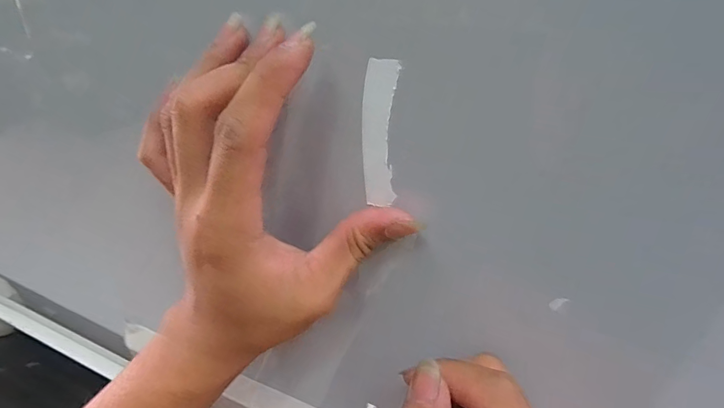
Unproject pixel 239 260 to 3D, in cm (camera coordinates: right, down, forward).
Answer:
(-5.2, 2.4, 17.0)

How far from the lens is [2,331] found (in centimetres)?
71.2

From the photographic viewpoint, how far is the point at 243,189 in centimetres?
15.9

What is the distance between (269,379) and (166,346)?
11.6 cm

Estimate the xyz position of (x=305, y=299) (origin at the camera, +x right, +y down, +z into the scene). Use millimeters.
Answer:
(-27, 45, 187)

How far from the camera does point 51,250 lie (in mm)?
1835

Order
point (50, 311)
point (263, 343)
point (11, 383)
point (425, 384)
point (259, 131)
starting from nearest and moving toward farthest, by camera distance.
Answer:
point (259, 131), point (425, 384), point (263, 343), point (11, 383), point (50, 311)

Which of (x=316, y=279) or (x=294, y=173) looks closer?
(x=316, y=279)

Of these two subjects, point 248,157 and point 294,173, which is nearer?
point 248,157

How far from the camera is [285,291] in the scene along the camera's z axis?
0.183m

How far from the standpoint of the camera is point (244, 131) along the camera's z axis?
14.9 centimetres

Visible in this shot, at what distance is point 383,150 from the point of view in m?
0.182

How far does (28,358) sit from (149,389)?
65.3 cm

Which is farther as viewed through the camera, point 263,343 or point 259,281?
point 263,343

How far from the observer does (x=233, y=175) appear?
0.509 feet

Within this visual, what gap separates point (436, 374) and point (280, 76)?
0.460 ft

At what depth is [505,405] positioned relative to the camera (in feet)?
0.536

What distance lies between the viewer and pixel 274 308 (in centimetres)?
18.4

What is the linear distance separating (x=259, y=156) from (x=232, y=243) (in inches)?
1.52

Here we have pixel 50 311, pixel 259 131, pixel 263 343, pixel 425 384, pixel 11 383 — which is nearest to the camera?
pixel 259 131

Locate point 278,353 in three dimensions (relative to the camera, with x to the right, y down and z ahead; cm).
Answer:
(-6.6, 11.8, 31.3)

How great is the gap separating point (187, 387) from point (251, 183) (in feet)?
0.403

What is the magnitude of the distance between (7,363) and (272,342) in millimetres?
747
